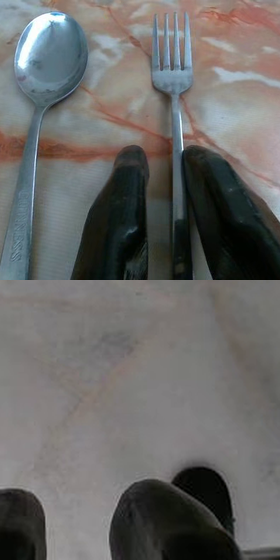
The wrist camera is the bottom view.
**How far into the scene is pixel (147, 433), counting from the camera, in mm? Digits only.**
657

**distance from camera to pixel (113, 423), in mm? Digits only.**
656

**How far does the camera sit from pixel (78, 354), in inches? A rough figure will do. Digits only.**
26

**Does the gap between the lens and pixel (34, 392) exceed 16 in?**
Yes

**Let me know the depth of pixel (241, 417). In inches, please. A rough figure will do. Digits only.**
26

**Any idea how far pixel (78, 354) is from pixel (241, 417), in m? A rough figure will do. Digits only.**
0.19

